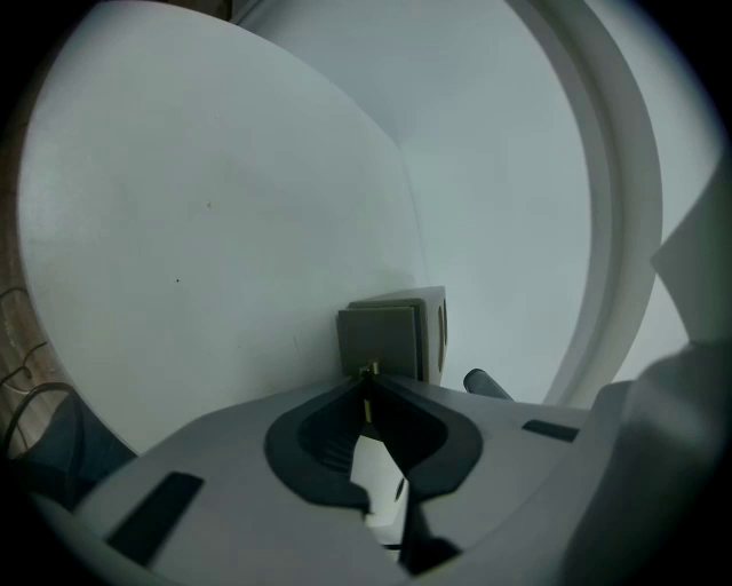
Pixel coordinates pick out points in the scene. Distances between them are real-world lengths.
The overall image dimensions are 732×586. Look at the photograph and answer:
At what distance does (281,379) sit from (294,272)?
0.070 meters

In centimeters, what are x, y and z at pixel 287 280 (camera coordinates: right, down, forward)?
(-5.1, -0.8, 10.7)

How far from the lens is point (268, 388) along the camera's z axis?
3.42 inches

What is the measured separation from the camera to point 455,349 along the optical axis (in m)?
0.623

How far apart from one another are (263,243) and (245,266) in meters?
0.019

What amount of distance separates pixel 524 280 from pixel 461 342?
1.030 feet

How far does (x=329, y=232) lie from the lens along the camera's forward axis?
0.148m

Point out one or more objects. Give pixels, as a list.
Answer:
- small brass knob (368,369)

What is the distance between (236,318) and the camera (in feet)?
0.250

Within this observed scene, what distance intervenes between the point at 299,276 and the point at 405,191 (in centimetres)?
41.9

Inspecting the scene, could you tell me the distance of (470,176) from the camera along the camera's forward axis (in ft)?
1.216

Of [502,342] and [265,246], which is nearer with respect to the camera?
[265,246]

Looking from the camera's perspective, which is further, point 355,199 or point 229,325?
point 355,199

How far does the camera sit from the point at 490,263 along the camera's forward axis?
44.6 centimetres

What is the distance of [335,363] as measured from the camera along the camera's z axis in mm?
143

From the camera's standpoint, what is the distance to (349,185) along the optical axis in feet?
0.593

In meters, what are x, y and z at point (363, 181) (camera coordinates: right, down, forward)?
(-0.004, -0.152, 0.213)

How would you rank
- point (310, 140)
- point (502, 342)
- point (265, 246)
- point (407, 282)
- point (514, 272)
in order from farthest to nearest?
1. point (502, 342)
2. point (514, 272)
3. point (407, 282)
4. point (310, 140)
5. point (265, 246)
